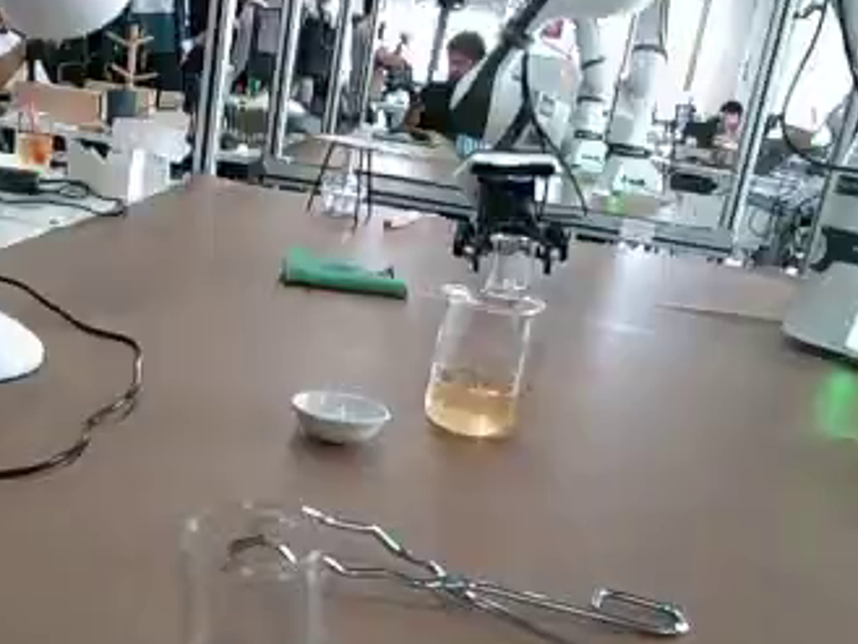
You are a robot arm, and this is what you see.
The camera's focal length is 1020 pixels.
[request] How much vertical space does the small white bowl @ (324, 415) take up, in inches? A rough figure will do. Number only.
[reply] 1
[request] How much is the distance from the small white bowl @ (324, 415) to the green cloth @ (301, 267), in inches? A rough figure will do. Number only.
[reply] 22
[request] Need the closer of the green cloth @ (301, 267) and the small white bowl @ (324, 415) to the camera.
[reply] small white bowl
